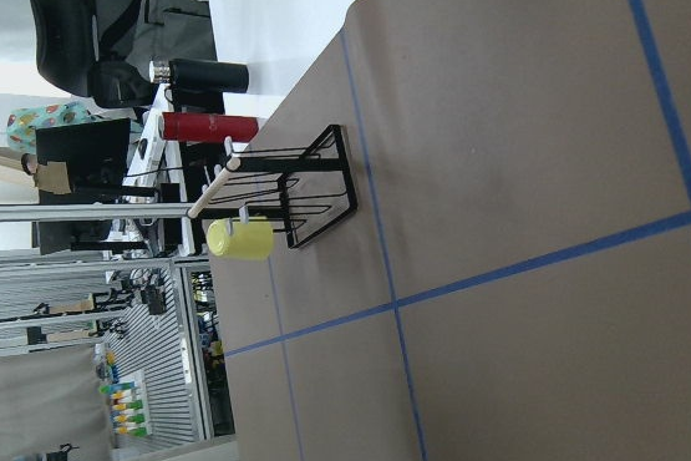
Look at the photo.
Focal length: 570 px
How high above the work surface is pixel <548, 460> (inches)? 0.0 inches
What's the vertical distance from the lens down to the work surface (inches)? 16.7 inches
